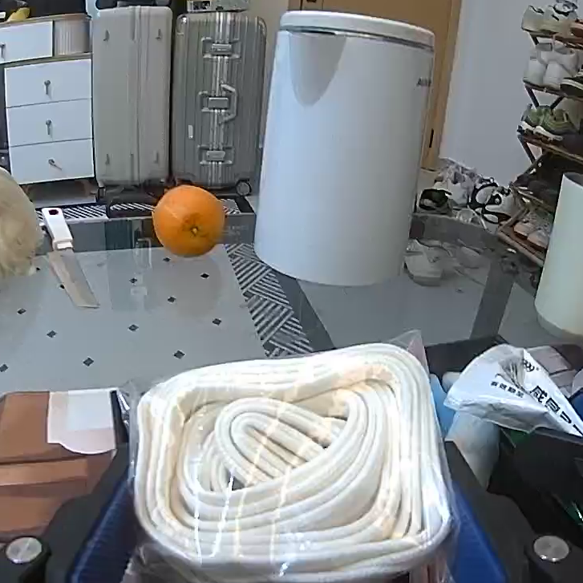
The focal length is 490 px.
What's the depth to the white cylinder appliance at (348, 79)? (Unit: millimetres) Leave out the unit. 335
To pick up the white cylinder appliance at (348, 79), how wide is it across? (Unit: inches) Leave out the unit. 5.2
